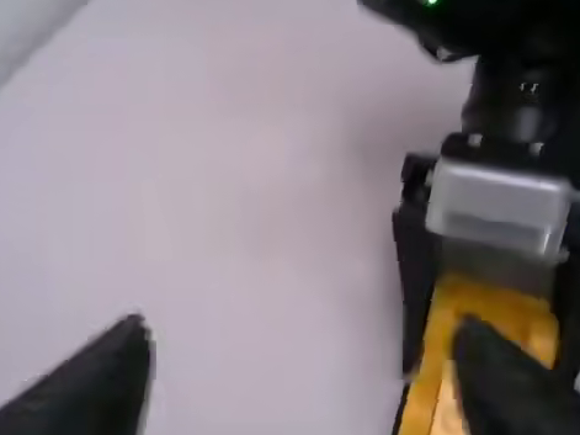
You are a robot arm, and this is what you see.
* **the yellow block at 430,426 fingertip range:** 12.9 cm
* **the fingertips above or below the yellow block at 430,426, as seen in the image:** above
